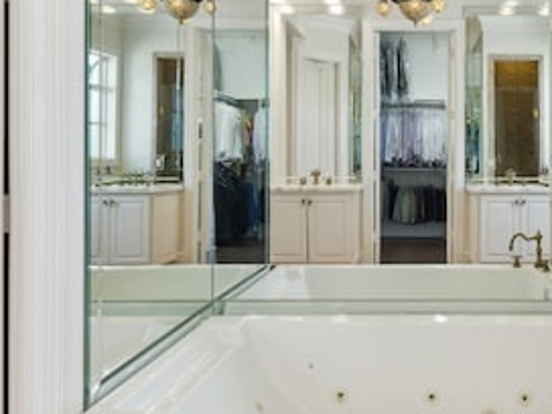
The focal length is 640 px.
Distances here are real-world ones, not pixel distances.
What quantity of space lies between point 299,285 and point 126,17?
1247 mm

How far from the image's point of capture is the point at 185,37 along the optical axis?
7.36ft

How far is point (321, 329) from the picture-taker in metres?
2.22

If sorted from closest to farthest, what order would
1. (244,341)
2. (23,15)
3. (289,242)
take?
1. (23,15)
2. (244,341)
3. (289,242)

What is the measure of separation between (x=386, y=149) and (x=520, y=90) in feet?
2.13

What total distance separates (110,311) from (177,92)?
0.78 m

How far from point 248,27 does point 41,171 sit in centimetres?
134

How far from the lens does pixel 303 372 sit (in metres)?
2.22

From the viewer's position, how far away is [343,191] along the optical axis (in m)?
2.71

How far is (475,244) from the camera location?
8.46 ft

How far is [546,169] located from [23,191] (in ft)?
6.48

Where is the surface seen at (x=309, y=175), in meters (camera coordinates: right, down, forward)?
(0.15, -0.14, 2.72)

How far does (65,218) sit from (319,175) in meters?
1.33

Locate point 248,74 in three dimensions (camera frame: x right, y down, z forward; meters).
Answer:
(-0.10, -0.54, 2.62)

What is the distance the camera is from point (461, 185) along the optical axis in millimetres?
2655

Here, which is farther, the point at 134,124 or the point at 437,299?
the point at 437,299

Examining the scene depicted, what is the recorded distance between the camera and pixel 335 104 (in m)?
2.71

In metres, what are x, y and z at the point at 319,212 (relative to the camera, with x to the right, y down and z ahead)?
(0.19, 0.02, 2.70)

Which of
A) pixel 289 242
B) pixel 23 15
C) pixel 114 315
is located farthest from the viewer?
pixel 289 242

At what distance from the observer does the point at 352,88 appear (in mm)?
2706

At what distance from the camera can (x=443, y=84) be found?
8.75ft

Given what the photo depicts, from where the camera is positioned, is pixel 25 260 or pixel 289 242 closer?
pixel 25 260
